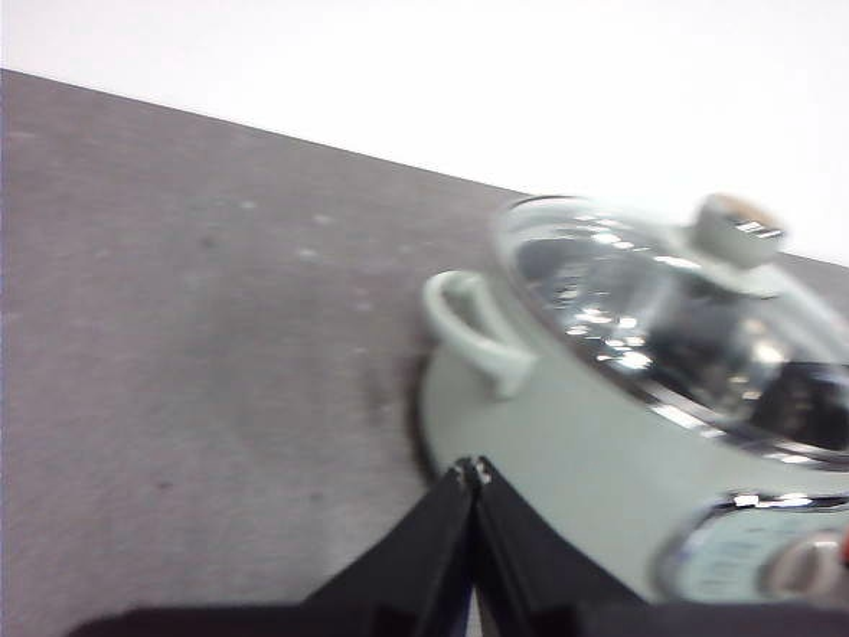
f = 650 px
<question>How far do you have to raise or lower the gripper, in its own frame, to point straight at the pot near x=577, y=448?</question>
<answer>It's 7.1 centimeters down in the gripper's frame.</answer>
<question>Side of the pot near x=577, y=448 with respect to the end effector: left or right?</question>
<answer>Pretty sure it's right.</answer>
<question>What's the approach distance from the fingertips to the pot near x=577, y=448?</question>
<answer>About 13.9 centimeters, forward only.</answer>
